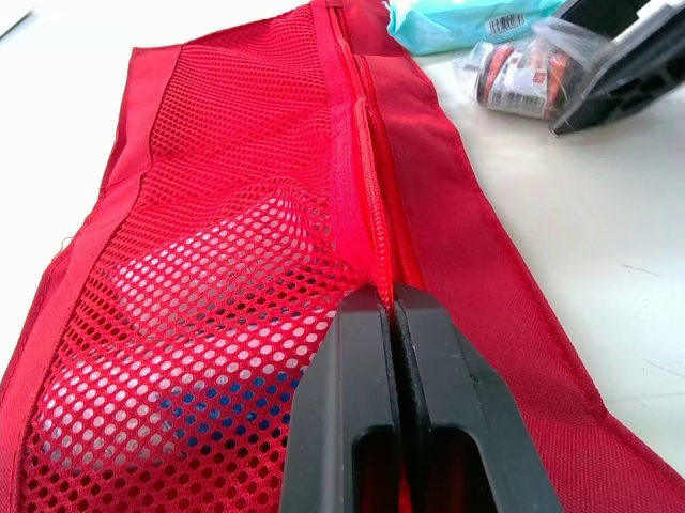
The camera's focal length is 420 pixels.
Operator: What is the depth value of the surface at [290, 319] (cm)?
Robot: 11.0 cm
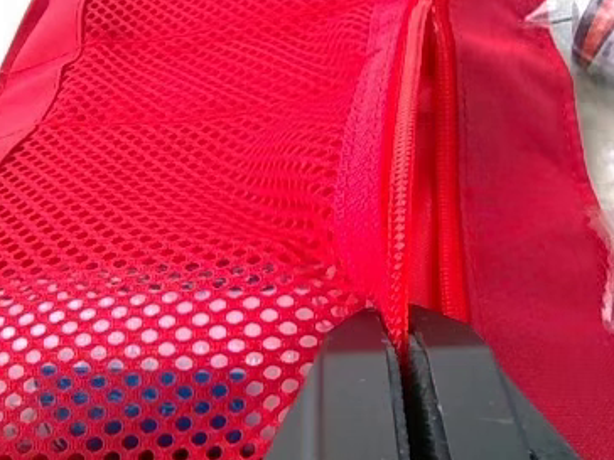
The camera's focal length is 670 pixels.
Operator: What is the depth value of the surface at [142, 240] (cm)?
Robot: 13.4 cm
